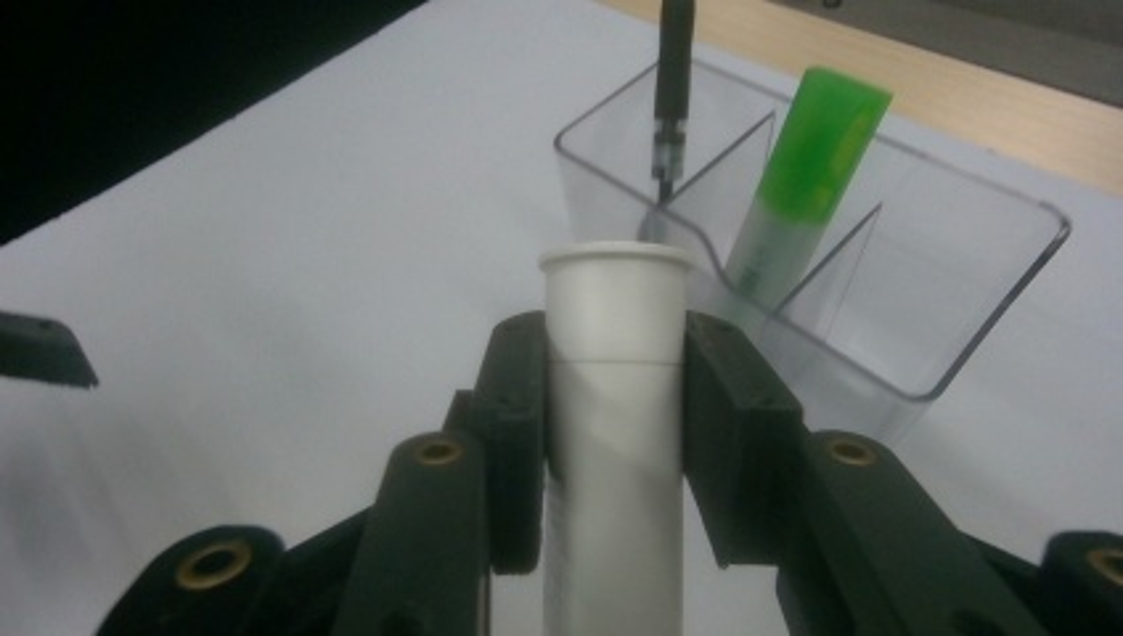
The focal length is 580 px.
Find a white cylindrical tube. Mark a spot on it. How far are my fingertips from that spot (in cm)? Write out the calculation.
Where the fingertips would meet: at (606, 351), depth ≈ 11.2 cm
White cylindrical tube: at (615, 438), depth ≈ 7.6 cm
Forward = object depth − fingertip depth = 7.6 − 11.2 = -3.6 cm
Right of the fingertips ≈ -0.2 cm
Down from the fingertips ≈ 0.9 cm
Straight-line distance = √(forward² + right² + down²) = √((-3.6)² + (-0.2)² + 0.9²) = 3.7 cm
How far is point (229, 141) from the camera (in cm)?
38.7
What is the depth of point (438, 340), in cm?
27.0
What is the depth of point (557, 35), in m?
0.41
